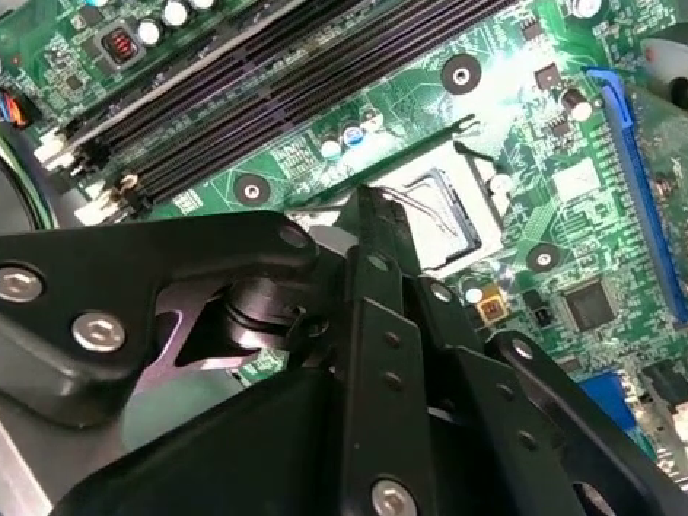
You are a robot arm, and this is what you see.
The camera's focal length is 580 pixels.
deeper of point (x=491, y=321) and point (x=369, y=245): Point (x=491, y=321).
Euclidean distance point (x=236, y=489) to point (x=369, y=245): 72 mm.
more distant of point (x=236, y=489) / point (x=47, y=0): Point (x=47, y=0).
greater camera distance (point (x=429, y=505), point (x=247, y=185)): Point (x=247, y=185).
